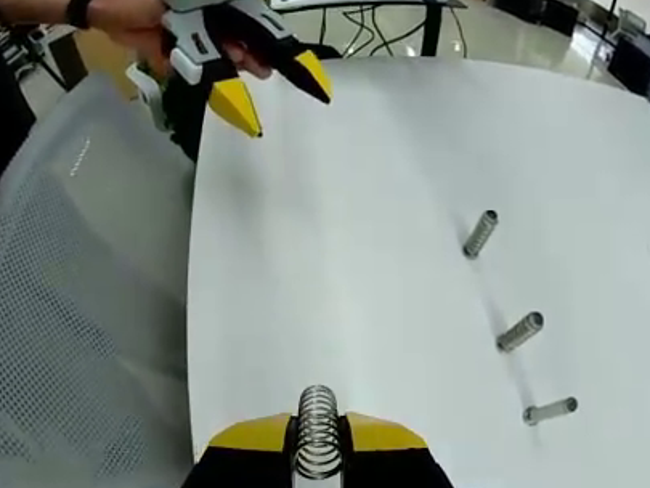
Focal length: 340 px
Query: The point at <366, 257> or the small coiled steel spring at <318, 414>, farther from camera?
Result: point at <366, 257>
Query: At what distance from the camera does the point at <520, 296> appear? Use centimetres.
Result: 27.9
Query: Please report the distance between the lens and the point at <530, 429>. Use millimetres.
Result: 210
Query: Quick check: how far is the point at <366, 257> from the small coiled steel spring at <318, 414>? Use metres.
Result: 0.197
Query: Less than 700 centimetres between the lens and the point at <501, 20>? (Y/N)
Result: Y
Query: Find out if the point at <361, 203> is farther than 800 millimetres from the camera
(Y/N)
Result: N
